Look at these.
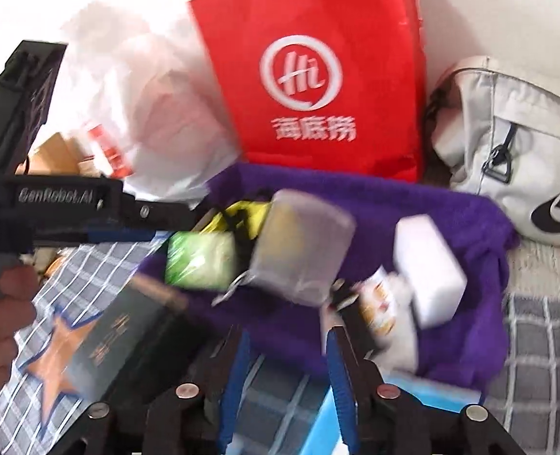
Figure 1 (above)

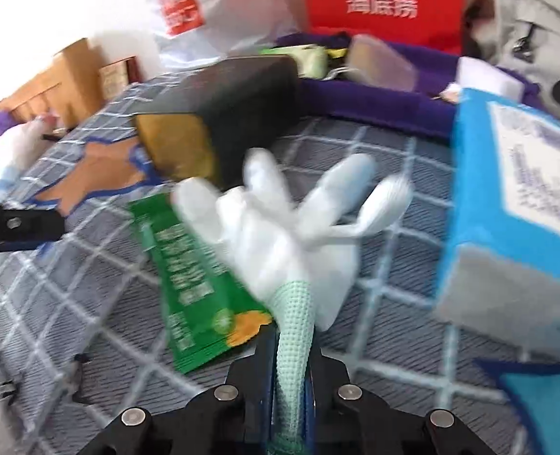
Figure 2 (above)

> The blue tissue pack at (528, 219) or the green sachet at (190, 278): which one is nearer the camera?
blue tissue pack
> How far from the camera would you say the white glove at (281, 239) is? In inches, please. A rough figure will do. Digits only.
5
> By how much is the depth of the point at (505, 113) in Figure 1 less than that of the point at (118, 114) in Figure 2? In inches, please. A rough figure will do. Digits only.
6
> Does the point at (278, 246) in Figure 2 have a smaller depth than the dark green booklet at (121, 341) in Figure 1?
yes
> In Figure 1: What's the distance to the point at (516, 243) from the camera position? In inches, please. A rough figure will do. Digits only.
10
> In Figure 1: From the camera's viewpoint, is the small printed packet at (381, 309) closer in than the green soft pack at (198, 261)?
yes
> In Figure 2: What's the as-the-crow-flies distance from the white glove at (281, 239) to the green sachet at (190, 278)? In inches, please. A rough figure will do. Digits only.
2
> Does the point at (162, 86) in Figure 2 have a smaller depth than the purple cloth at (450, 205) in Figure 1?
no
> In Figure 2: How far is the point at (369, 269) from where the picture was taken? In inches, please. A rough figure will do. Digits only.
6
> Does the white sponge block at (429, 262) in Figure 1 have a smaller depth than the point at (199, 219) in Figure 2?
no
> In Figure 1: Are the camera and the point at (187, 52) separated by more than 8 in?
yes
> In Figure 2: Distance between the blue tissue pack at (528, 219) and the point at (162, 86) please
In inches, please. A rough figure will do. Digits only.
19
